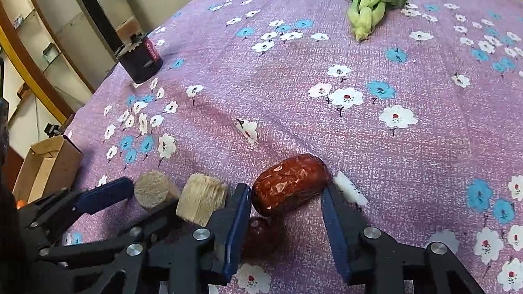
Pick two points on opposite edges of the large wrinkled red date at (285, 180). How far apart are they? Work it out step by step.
Physical size ≈ 2.6 cm
Endpoints: (276, 164), (300, 204)
Size in the image = √((300 - 276)² + (204 - 164)²) = 47 px
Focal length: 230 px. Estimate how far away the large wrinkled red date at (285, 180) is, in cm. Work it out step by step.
Distance from the camera = focal length · physical size / size in the image = 230 · 2.6 / 47 = 12.7 cm
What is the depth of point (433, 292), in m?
0.05
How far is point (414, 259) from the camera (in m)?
0.06
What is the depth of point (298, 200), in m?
0.12
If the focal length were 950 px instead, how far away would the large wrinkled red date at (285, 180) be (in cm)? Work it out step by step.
Distance from the camera = focal length · physical size / size in the image = 950 · 2.6 / 47 = 52.6 cm
